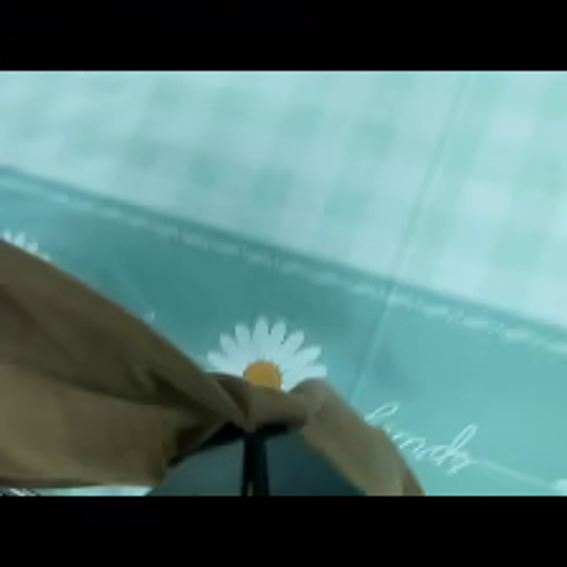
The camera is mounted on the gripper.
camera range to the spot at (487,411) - 50.1 centimetres
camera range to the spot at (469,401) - 50.7 centimetres
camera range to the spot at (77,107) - 65.6 centimetres
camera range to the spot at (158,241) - 60.3 centimetres
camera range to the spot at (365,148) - 58.3 centimetres
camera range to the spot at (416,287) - 54.8 centimetres
